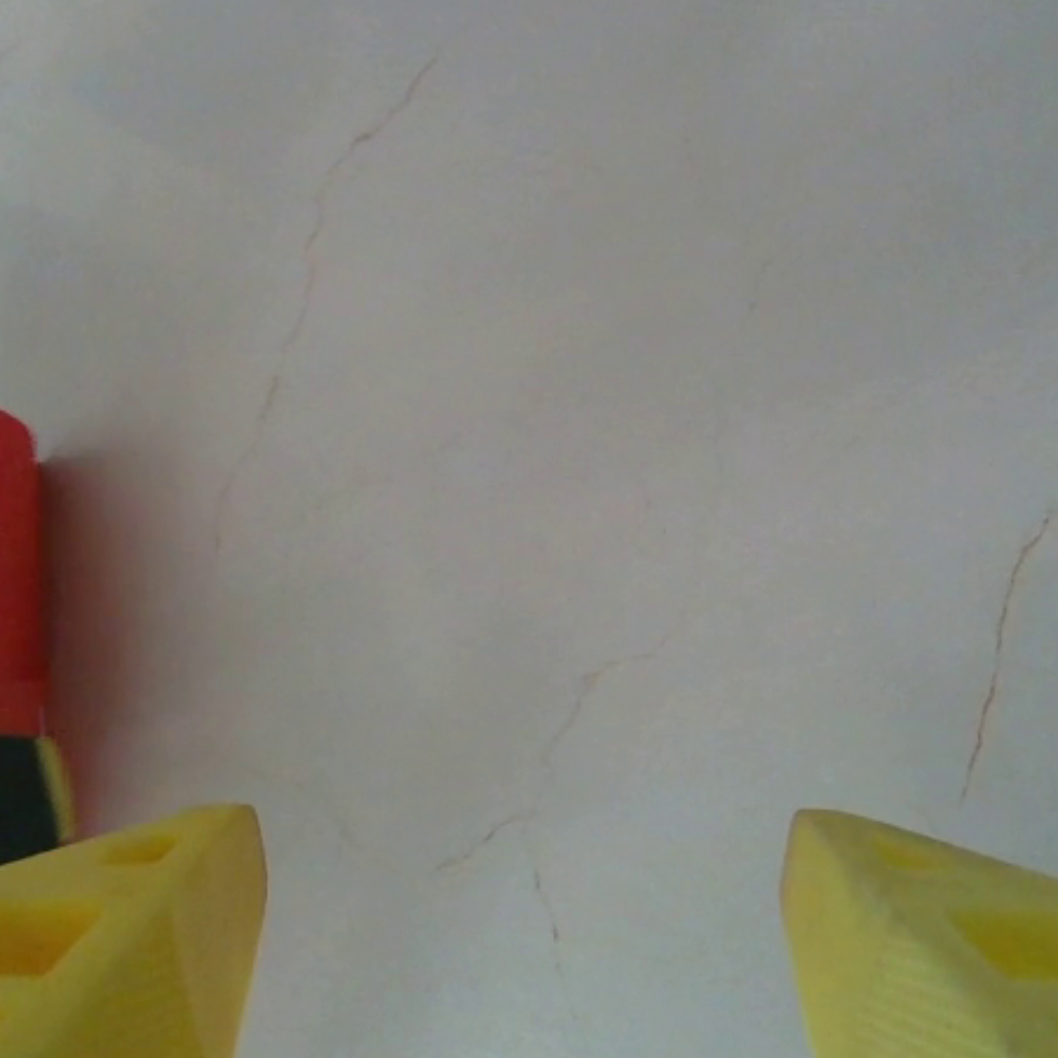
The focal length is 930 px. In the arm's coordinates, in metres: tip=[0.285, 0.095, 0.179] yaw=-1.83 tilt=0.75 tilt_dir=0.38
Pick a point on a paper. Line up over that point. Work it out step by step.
Paper: at (8, 571)
Spot straight below the gripper: (834, 716)
Offset right in the picture ~ -0.319 m
Offset up in the picture ~ 0.044 m
Picture right, in the arm's axes = (cos(yaw), sin(yaw)) = (cos(-1.83), sin(-1.83)) = (-0.256, -0.967)
Picture up, in the arm's axes = (-sin(yaw), cos(yaw)) = (0.967, -0.256)
Move = offset right * picture right + offset up * picture up = -0.319 * (-0.256, -0.967) + 0.044 * (0.967, -0.256) = (0.124, 0.297) m
New position = tip + move = (0.285, 0.095) + (0.124, 0.297) = (0.409, 0.392) m
Length of the move = sqrt(0.124**2 + 0.297**2) = 0.322 m
Lined up before moving (within 0.02 m)? 0.322 >= 0.02, so no
